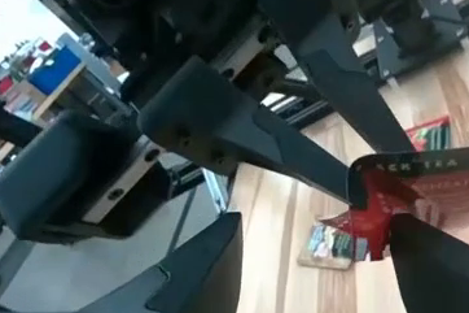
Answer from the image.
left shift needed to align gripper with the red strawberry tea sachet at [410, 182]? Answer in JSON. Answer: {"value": false}
